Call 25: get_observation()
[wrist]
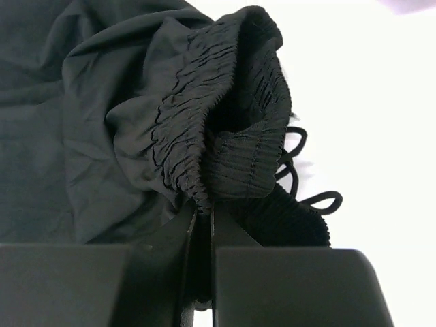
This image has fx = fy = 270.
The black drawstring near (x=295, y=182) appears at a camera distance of 27.2 cm.
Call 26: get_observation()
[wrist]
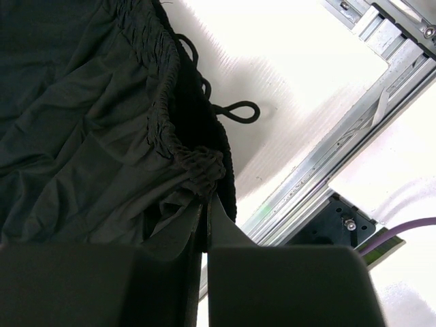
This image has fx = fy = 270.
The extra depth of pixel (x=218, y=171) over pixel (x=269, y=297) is 12.1 cm.
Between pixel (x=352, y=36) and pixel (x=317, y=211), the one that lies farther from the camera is pixel (x=317, y=211).
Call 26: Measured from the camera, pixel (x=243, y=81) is 26.7 cm away.
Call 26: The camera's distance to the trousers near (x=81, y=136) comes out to 29.7 cm.
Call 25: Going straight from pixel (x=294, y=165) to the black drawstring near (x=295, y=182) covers 2.0 cm.
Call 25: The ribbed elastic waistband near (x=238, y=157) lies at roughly 12.3 cm from the camera.
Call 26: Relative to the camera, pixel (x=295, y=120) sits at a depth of 27.8 cm.
